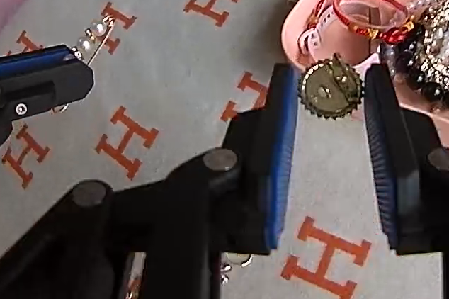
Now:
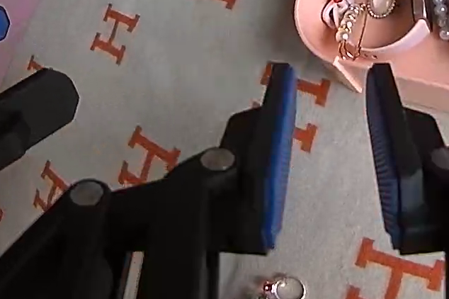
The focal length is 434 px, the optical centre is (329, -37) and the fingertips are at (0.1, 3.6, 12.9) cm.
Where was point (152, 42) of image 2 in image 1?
[145, 40]
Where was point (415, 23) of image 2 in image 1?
[369, 57]
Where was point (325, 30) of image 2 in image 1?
[299, 54]
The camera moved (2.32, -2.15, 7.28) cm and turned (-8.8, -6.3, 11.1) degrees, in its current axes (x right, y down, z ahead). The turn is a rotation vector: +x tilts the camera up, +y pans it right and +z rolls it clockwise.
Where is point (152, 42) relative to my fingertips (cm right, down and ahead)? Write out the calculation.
In image 1: (145, 40)
Lens distortion: large, but it mostly cancels out here
Without the rotation = (145, 40) rotated by (8.8, 6.3, -11.1) degrees = (213, -1)
Parallax in x = 213 - 152 = 61 px
Pixels from centre = 213 - 329 = -116 px
Depth = (focal length * move right - pixels from centre * move ahead) / parallax = (434 * 2.32 - (-116) * 7.28) / 61 = (1006.88 - (-844.48)) / 61 = 1851.36 / 61 = 30.4 cm
Right of the camera ≈ -13.3 cm
Down from the camera ≈ 5.9 cm
Offset = (right, down, depth) - fingertips = (-13.3, 5.9, 30.4) - (0.1, 3.6, 12.9) = (-13.4, 2.3, 17.5) cm
Between the fingers? no
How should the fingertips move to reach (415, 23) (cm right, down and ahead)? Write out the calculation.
In image 1: (369, 57)
Lens distortion: small
Without the rotation = (369, 57) rotated by (8.8, 6.3, -11.1) degrees = (427, -24)
Parallax in y = -24 - 23 = -47 px
Pixels from centre = -24 - (-37) = 13 px
Depth = (focal length * move down - pixels from centre * move ahead) / parallax = (434 * (-2.15) - 13 * 7.28) / (-47) = (-933.1 - 94.64) / (-47) = -1027.74 / (-47) = 21.9 cm
Right of the camera = (x - centre x) * depth / focal length = (415 - 329) * 21.9 / 434 = 4.3 cm
Down from the camera = (y - centre y) * depth / focal length = (23 - (-37)) * 21.9 / 434 = 3.0 cm
Offset = (right, down, depth) - fingertips = (4.3, 3.0, 21.9) - (0.1, 3.6, 12.9) = (4.2, -0.6, 9.0) cm
Between the fingers? no
